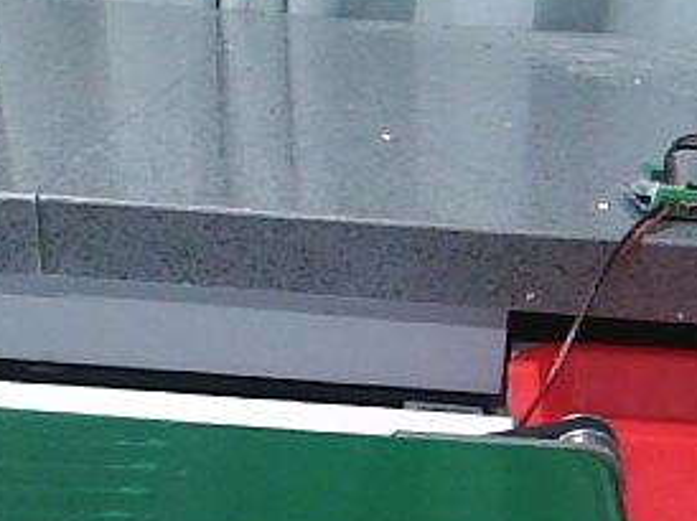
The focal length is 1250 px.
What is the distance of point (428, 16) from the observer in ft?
3.886

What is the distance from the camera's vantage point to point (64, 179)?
24.81 inches

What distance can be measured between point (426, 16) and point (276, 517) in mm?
872

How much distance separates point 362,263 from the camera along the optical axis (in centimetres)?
59.0

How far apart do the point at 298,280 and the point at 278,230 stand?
0.087ft

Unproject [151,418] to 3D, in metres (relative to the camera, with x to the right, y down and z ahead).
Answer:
(-0.068, 0.055, 0.431)

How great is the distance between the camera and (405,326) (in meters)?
0.609

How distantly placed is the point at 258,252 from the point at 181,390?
0.088 m

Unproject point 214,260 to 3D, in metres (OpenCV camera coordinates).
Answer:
(-0.063, 0.000, 0.596)

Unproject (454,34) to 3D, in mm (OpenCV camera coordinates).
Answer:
(90, -190, 1077)

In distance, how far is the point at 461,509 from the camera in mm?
383

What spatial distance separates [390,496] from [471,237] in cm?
21.5

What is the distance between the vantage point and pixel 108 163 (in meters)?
0.660

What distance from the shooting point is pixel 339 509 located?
381mm

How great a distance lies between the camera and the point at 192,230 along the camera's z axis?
0.592 meters

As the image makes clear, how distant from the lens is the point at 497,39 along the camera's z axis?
3.519ft

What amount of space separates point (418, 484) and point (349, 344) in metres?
0.220
